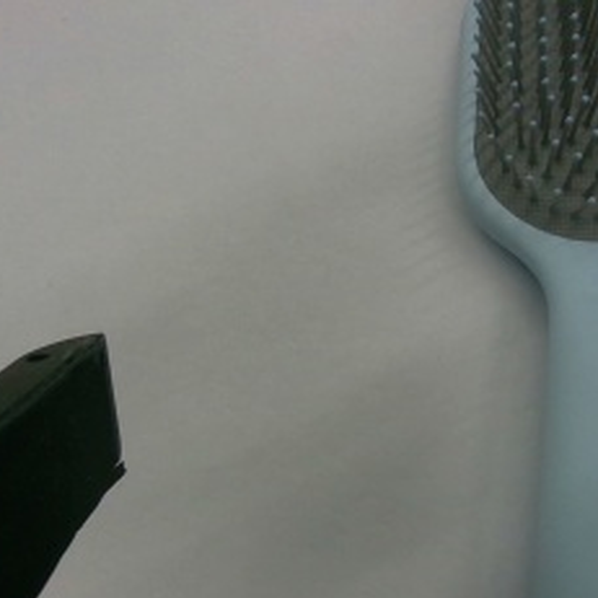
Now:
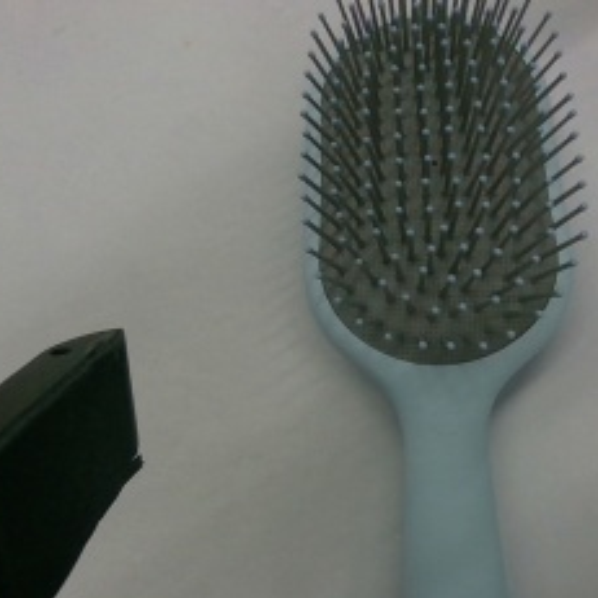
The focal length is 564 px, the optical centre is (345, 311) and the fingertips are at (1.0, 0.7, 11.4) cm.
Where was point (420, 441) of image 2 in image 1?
[567, 313]
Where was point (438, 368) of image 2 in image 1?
[591, 245]
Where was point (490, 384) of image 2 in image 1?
out of view
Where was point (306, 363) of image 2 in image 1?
[446, 251]
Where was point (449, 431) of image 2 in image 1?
[597, 311]
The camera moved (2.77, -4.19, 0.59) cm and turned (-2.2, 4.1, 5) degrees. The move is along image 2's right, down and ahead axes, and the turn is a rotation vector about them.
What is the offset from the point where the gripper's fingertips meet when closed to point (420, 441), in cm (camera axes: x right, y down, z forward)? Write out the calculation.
In image 1: (567, 313)
Lens distortion: small
Without the rotation = (567, 313) rotated by (2.2, -4.1, -5) degrees = (520, 274)
Shift in y = 274 - 441 = -167 px
Pixels from centre = 274 - 311 = -37 px
Depth = (focal length · move down - pixels from centre · move ahead) / shift = (564 · (-4.19) - (-37) · 0.59) / (-167) = (-2363.16 - (-21.83)) / (-167) = -2341.33 / (-167) = 14.0 cm
Right of the camera = (x - centre x) · depth / focal length = (420 - 345) · 14.0 / 564 = 1.9 cm
Down from the camera = (y - centre y) · depth / focal length = (441 - 311) · 14.0 / 564 = 3.2 cm
Offset = (right, down, depth) - fingertips = (1.9, 3.2, 14.0) - (1.0, 0.7, 11.4) = (0.9, 2.5, 2.6) cm
If I closed now, would that point be between the fingertips? no
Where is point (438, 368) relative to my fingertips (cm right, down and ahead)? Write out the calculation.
In image 1: (591, 245)
Lens distortion: small
Without the rotation = (591, 245) rotated by (2.2, -4.1, -5) degrees = (538, 206)
Shift in y = 206 - 368 = -162 px
Pixels from centre = 206 - 311 = -105 px
Depth = (focal length · move down - pixels from centre · move ahead) / shift = (564 · (-4.19) - (-105) · 0.59) / (-162) = (-2363.16 - (-61.95)) / (-162) = -2301.21 / (-162) = 14.2 cm
Right of the camera = (x - centre x) · depth / focal length = (438 - 345) · 14.2 / 564 = 2.3 cm
Down from the camera = (y - centre y) · depth / focal length = (368 - 311) · 14.2 / 564 = 1.4 cm
Offset = (right, down, depth) - fingertips = (2.3, 1.4, 14.2) - (1.0, 0.7, 11.4) = (1.3, 0.7, 2.8) cm
If I closed now, would that point be between the fingertips? no
